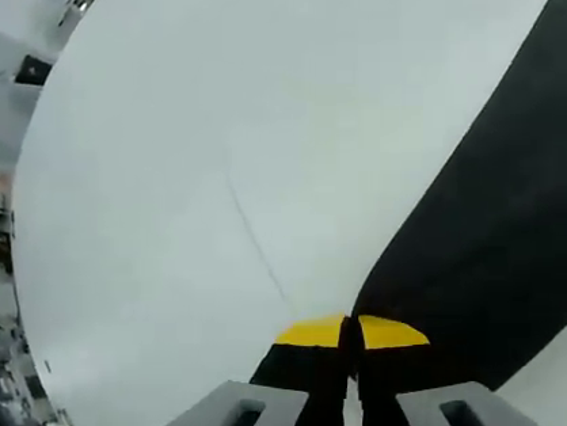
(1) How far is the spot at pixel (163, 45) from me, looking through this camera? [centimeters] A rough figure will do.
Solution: I'd say 23 centimeters.
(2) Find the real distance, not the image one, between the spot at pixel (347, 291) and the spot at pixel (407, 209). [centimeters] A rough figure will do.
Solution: Close to 5 centimeters.
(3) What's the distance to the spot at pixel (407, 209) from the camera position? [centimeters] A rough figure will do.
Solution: Looks like 12 centimeters.
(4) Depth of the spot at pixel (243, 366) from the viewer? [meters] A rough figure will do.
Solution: Somewhere near 0.15 meters.
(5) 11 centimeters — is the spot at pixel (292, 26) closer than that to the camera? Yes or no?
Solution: No.
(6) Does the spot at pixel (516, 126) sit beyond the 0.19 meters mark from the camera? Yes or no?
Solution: No.
